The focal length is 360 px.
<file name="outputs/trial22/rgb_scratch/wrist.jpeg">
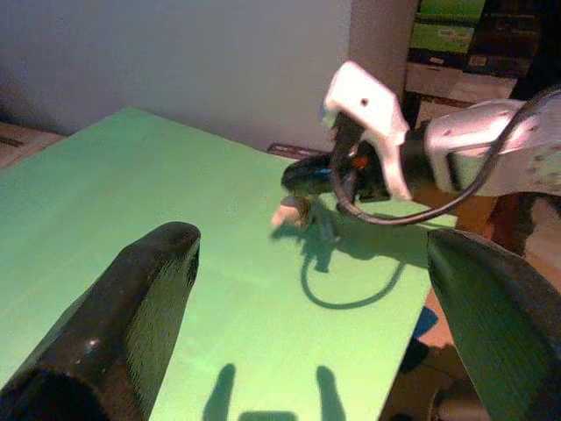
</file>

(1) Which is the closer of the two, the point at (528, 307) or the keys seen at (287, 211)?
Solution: the point at (528, 307)
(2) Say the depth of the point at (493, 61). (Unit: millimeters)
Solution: 797 mm
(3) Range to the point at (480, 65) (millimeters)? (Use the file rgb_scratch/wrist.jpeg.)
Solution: 808 mm
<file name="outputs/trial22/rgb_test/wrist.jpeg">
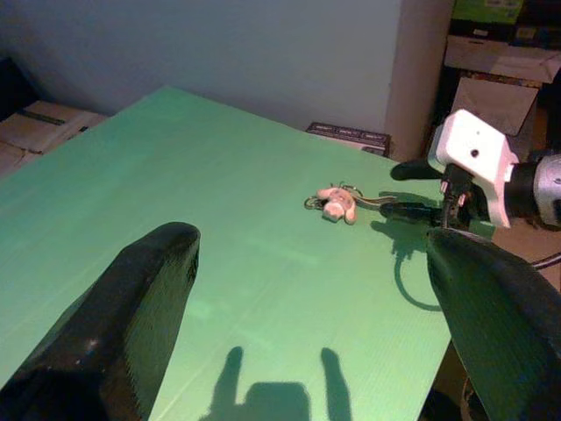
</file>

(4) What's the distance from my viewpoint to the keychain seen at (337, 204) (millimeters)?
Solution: 402 mm
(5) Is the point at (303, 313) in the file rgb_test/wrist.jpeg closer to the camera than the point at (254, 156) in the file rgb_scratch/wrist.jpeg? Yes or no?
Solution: yes
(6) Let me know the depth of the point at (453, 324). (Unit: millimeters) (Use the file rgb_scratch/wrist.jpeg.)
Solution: 88 mm
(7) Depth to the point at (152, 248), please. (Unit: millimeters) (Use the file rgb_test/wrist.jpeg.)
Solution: 77 mm
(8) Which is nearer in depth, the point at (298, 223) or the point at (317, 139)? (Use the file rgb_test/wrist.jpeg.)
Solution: the point at (298, 223)
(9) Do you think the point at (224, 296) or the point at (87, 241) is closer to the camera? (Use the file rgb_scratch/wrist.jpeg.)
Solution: the point at (224, 296)
